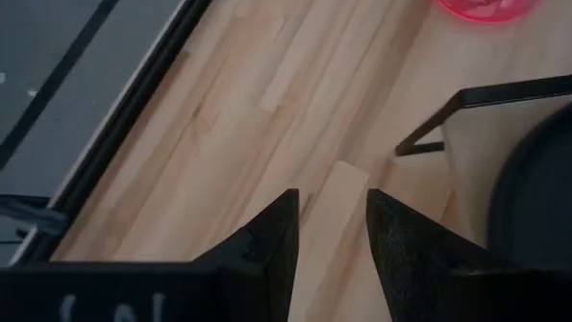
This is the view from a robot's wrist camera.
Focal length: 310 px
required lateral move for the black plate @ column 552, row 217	Right.
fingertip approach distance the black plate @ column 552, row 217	6.0cm.
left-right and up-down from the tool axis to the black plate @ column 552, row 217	13.2cm right, then 4.2cm down.
